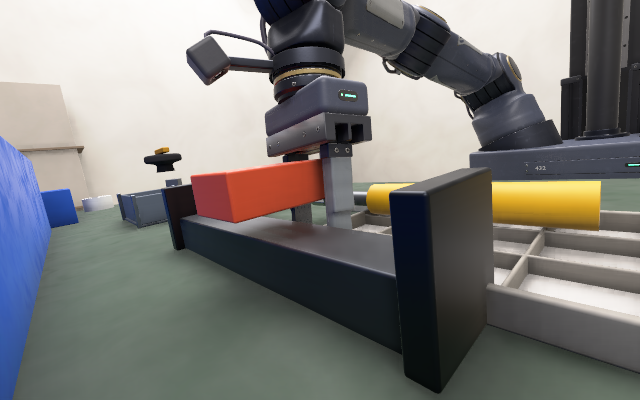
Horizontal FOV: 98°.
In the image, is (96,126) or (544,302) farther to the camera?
(96,126)

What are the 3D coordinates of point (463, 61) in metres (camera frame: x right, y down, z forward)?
(0.278, -0.269, 0.540)

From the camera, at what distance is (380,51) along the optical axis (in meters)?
0.388

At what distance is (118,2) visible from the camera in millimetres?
1751

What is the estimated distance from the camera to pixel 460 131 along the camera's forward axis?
2.319 m

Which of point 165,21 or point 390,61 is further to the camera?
point 165,21

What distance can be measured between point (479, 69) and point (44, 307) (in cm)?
74.3

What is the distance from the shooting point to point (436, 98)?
240.5 cm

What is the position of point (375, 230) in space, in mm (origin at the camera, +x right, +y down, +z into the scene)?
(62, 34, 310)

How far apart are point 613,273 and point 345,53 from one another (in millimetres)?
3276

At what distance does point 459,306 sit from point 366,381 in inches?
1.98

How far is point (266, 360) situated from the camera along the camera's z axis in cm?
13.8

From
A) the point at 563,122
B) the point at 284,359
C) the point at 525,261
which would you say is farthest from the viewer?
the point at 563,122

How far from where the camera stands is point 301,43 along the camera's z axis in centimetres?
22.4

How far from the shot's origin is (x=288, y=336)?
0.506 feet

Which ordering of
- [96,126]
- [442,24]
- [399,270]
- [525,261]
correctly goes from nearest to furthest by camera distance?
[399,270] → [525,261] → [442,24] → [96,126]

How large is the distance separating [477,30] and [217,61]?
2.550 meters

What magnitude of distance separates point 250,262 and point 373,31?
0.949 ft

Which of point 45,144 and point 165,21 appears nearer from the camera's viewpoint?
point 45,144

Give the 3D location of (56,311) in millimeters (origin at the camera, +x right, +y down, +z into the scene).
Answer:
(-210, 89, 222)

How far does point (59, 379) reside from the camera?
0.469 feet

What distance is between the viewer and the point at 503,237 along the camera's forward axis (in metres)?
0.234

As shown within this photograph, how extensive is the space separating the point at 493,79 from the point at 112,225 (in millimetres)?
905
